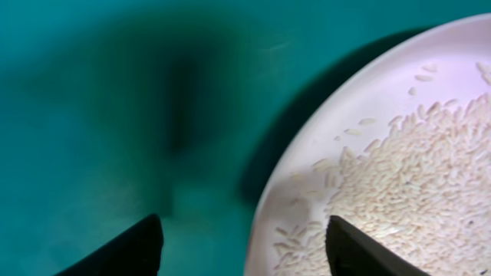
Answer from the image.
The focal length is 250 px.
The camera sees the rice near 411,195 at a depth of 0.108 m.
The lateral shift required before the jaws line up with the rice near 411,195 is 0.074 m to the right.
